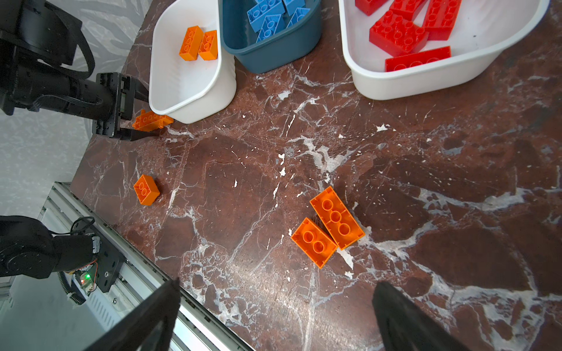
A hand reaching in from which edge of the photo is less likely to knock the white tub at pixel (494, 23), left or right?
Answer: Left
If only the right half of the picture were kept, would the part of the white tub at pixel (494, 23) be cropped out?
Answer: No
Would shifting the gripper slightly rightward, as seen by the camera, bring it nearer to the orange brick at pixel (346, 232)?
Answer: Yes
